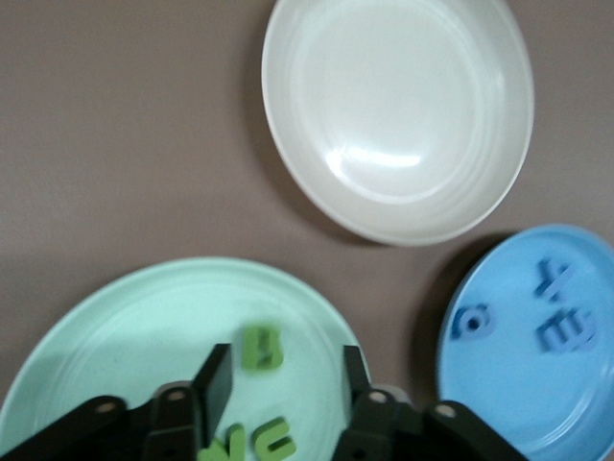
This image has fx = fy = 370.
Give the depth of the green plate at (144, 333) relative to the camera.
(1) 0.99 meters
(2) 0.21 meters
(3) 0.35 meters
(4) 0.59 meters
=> 2
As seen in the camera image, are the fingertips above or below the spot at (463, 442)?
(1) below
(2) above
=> 2
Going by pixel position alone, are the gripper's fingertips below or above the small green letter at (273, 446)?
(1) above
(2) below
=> 1
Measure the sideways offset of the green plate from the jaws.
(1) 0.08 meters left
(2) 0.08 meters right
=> 1
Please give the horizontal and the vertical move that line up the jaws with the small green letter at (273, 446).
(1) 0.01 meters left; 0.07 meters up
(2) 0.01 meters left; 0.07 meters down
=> 2
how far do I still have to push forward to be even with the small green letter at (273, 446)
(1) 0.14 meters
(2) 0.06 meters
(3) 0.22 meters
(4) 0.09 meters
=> 2
